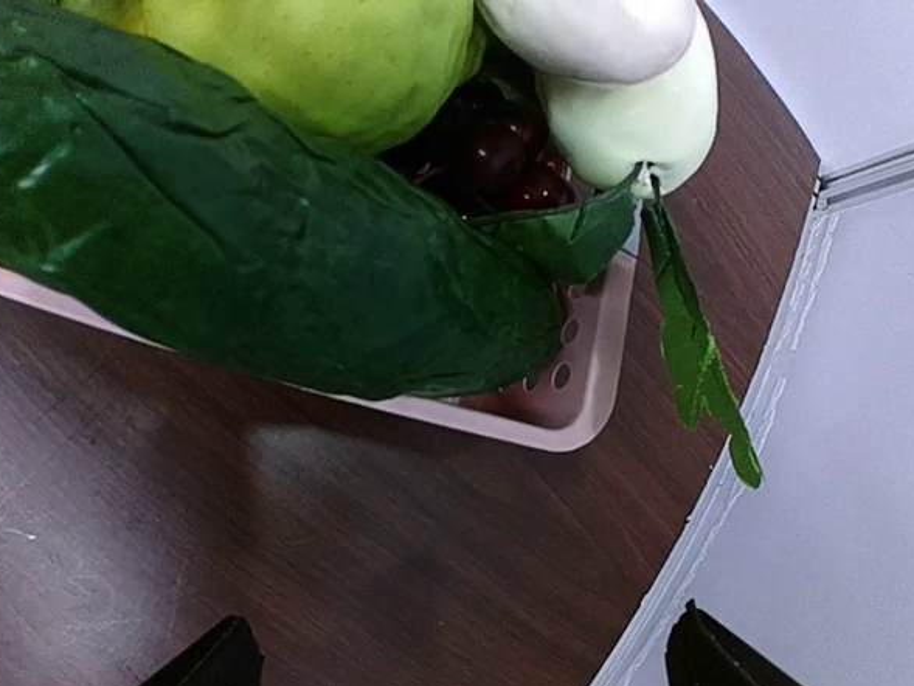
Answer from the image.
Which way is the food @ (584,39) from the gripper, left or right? right
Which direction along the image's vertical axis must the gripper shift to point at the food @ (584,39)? up
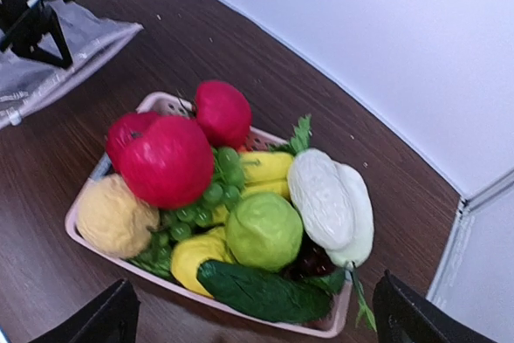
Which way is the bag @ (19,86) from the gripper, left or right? left
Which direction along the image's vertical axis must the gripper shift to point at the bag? up
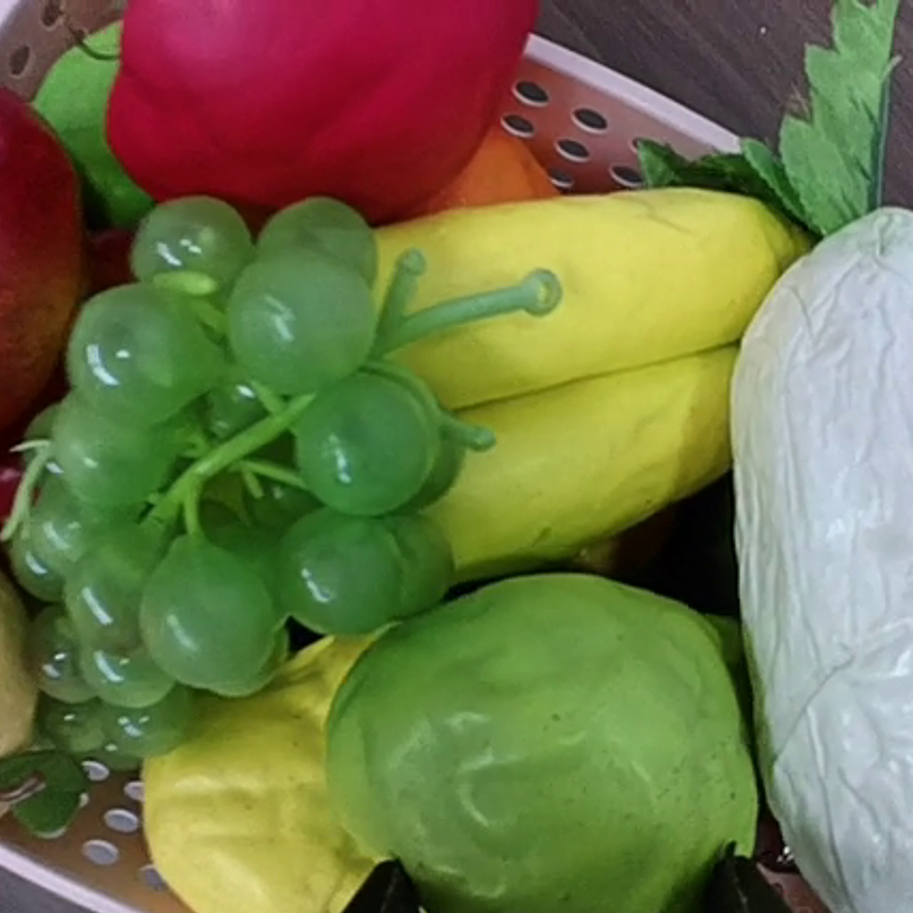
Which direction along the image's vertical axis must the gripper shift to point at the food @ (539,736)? up
